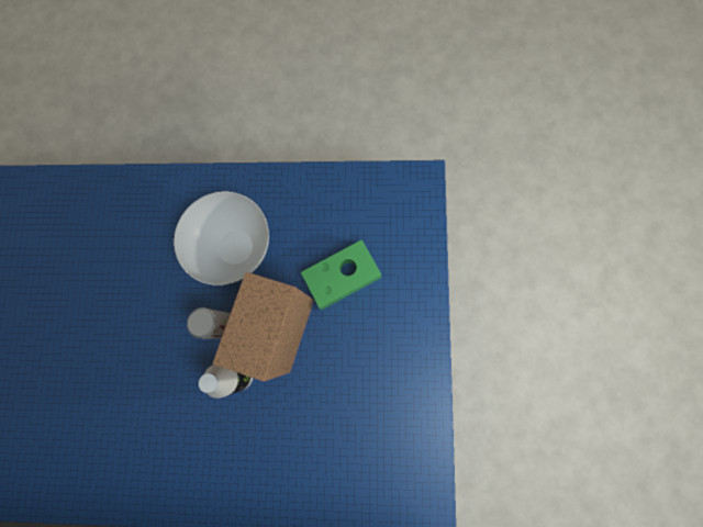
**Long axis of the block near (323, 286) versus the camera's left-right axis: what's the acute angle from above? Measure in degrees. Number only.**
28

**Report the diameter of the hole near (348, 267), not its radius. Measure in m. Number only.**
0.03

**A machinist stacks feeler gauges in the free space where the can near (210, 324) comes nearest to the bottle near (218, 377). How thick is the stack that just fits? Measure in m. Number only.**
0.05

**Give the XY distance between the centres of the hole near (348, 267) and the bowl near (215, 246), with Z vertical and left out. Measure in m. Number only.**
0.25

